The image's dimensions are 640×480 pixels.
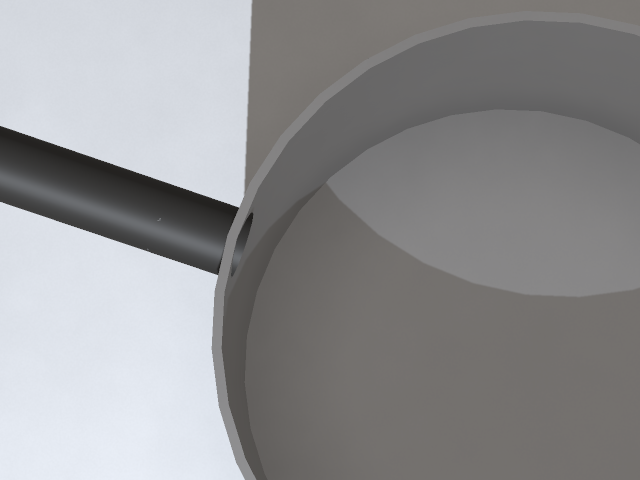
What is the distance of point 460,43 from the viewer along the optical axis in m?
0.665

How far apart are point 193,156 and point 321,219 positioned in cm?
5.2

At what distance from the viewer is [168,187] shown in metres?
0.643

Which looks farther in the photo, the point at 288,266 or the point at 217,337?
the point at 288,266

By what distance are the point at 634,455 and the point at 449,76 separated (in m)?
0.151

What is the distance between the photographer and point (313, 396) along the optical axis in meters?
0.743

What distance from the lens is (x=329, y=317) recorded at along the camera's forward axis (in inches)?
29.44

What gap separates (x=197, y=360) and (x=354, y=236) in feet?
0.233

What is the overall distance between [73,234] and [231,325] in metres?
0.108

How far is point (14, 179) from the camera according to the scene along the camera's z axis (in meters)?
0.632

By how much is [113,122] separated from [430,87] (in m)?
0.124

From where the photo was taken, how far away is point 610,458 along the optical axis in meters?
0.740

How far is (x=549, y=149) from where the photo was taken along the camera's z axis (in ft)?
2.485

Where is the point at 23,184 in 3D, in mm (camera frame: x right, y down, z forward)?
(-89, -17, 632)

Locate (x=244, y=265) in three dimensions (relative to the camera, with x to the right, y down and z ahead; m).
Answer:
(-0.024, 0.008, 0.682)

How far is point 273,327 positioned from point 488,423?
0.271 ft

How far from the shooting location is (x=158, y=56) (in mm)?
767

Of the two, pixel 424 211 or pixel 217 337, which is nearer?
pixel 217 337

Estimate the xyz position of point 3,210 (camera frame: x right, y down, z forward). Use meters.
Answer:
(-0.113, -0.011, 0.758)

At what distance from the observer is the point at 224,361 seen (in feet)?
2.101
